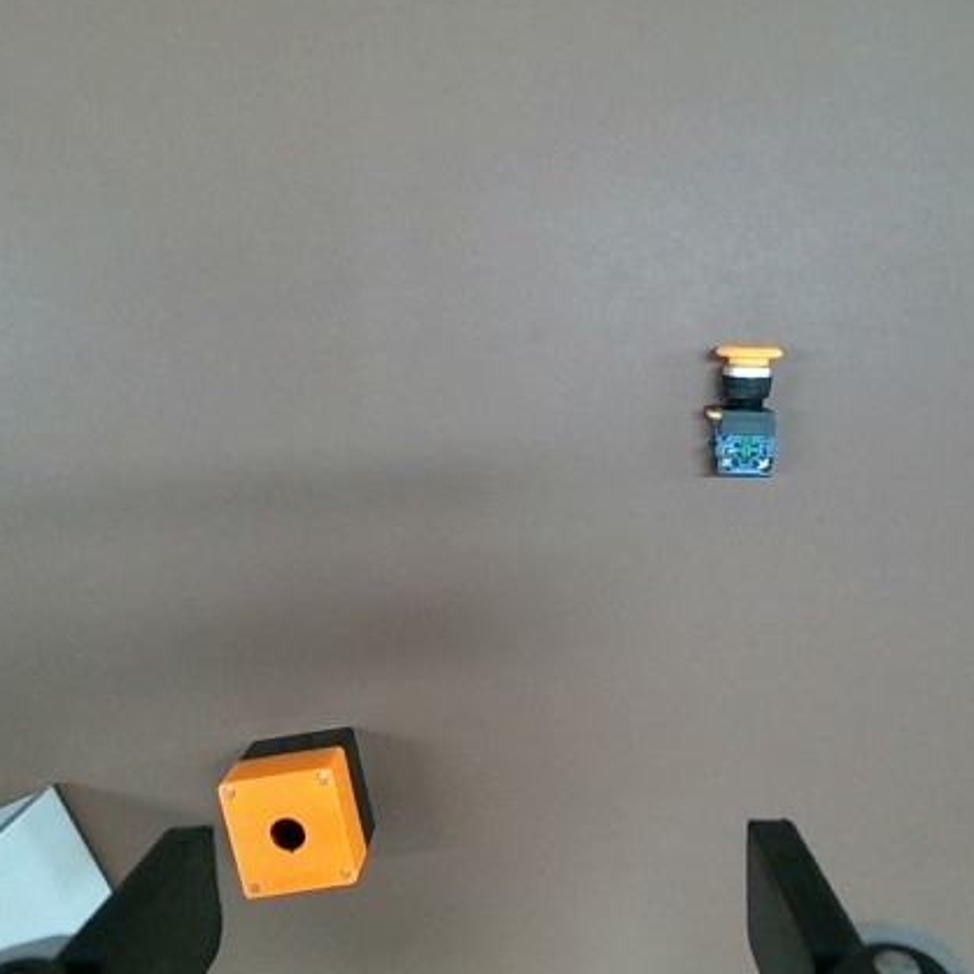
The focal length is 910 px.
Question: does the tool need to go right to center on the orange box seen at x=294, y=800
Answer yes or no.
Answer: no

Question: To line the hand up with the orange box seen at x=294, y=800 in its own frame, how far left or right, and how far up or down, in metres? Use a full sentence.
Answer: To line the gripper up with the orange box seen at x=294, y=800 in its own frame, it should move 0.136m to the left and 0.159m down.

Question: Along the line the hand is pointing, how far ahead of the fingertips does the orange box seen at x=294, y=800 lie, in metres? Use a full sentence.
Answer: The along-axis distance from the fingertips to the orange box seen at x=294, y=800 works out to 0.368m.

